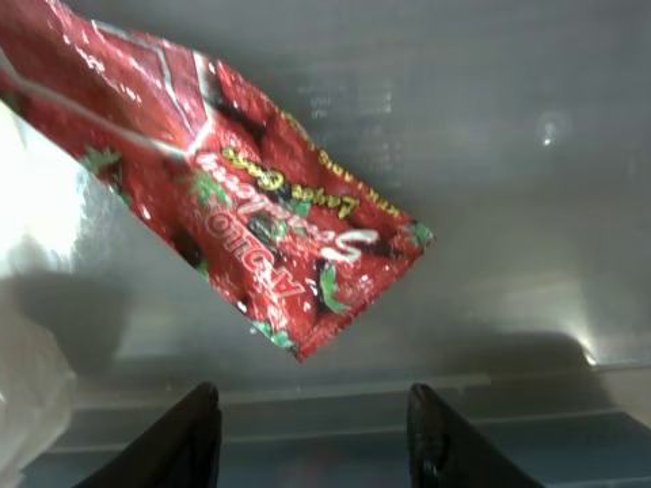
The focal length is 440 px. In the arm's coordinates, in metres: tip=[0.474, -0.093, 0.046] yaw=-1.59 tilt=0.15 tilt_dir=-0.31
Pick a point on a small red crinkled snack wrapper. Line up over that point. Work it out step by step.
Small red crinkled snack wrapper: at (292, 236)
Going straight down, the gripper lands at: (308, 330)
Offset right in the image ≈ -0.005 m
Offset up in the image ≈ 0.028 m
Image right, in the arm's axes = (cos(yaw), sin(yaw)) = (cos(-1.59), sin(-1.59)) = (-0.019, -1.000)
Image up, in the arm's axes = (-sin(yaw), cos(yaw)) = (1.000, -0.019)
Move = offset right × image right + offset up × image up = -0.005 × (-0.019, -1.000) + 0.028 × (1.000, -0.019) = (0.028, 0.004) m
Goal = tip + move = (0.474, -0.093) + (0.028, 0.004) = (0.502, -0.089) m
Length of the move = √(0.028² + 0.004²) = 0.028 m
Already lined up (within 0.02 m)? 0.028 ≥ 0.02, so no
